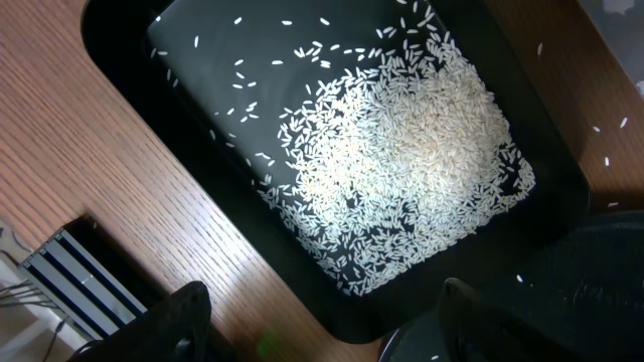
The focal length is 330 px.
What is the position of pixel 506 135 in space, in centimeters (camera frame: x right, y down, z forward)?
(12.3, -3.2, 21.8)

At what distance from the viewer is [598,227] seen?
233mm

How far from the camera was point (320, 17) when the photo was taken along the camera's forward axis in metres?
0.205

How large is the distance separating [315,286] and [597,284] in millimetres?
215

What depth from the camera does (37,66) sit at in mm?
224

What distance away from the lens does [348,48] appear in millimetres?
210

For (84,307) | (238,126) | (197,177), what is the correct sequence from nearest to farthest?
(197,177) → (238,126) → (84,307)

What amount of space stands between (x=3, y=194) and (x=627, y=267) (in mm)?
481

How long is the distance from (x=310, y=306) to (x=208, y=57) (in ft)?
0.601

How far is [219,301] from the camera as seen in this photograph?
0.891 feet

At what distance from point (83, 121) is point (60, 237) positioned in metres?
0.089

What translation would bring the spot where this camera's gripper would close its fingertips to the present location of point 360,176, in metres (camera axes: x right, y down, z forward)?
(0.027, -0.038, 0.138)

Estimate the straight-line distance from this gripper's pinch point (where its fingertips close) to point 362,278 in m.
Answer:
0.171

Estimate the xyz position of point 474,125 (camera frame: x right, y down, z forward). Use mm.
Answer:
(101, -38, 218)

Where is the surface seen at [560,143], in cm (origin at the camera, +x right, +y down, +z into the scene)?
(14.1, -2.3, 19.2)

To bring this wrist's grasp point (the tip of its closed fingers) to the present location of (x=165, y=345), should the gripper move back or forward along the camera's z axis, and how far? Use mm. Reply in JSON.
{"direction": "back", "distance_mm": 21}

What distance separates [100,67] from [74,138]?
0.273 ft

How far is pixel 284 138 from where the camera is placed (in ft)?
0.751

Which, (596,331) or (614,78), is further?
(596,331)

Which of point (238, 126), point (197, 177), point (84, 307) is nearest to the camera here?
point (197, 177)

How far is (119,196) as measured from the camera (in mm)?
248

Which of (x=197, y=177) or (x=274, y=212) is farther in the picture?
(x=274, y=212)

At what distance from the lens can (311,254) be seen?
25.4 centimetres

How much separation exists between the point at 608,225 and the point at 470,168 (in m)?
0.110

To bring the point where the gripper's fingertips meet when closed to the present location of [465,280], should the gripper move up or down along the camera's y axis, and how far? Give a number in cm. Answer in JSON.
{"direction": "down", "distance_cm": 3.4}

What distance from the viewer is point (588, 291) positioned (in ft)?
0.816
